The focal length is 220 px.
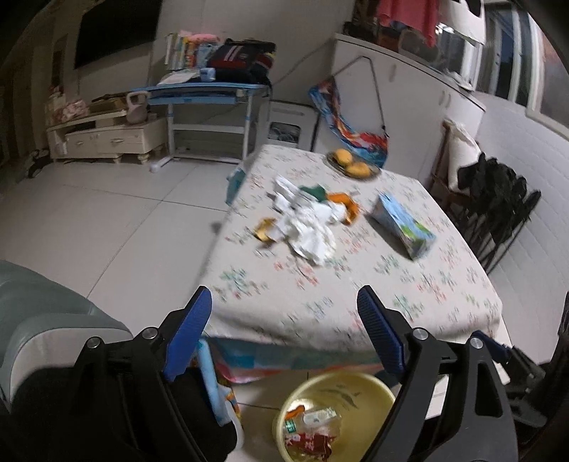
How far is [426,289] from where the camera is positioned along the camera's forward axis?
25.3 centimetres

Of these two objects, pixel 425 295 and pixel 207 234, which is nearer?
pixel 425 295

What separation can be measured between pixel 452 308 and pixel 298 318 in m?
0.225

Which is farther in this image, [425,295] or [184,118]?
[184,118]

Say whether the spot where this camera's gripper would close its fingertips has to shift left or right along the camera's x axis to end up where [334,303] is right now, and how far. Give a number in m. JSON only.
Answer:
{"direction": "right", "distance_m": 0.055}

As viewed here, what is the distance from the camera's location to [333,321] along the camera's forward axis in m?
0.204

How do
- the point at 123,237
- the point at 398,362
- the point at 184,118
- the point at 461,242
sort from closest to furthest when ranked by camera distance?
the point at 398,362 < the point at 461,242 < the point at 123,237 < the point at 184,118

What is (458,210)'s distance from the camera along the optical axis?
1156 mm

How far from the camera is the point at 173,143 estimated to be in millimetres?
1385

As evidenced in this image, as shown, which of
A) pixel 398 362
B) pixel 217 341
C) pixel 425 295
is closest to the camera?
pixel 398 362

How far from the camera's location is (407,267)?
286 millimetres

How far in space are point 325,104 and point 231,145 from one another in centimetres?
77.3

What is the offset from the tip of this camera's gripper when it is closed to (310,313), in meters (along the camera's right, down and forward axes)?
(0.027, 0.047, 0.077)

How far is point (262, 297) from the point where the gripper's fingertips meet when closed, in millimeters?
90

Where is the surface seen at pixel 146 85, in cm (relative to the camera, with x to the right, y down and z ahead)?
(-112.3, -120.1, 123.8)

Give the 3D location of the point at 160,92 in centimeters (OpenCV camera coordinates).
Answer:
(-72.2, -81.2, 94.8)

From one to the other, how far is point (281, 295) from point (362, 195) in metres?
0.315

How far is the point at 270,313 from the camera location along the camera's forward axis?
20.3 centimetres

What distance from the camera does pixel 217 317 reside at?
7.91 inches

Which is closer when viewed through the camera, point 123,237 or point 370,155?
point 123,237

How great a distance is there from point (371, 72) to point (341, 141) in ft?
1.630

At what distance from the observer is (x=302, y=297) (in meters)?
0.221

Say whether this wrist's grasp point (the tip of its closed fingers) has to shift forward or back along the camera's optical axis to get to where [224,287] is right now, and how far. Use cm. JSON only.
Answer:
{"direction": "forward", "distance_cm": 8.3}

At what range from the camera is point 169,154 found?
141.3 centimetres

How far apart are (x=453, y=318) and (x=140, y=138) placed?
1717 mm

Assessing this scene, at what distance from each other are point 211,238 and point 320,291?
0.742 meters

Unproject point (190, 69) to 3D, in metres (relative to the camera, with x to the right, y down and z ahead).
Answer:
(-0.603, -1.050, 1.038)
